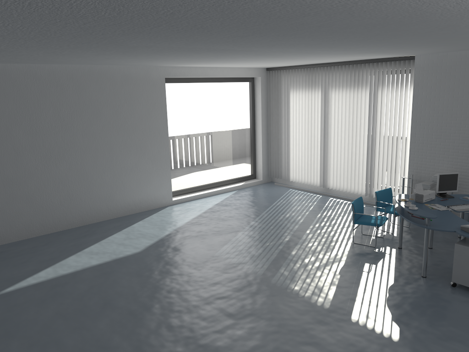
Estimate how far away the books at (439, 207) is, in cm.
631.4
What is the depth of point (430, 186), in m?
7.90
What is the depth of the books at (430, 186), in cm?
790.3
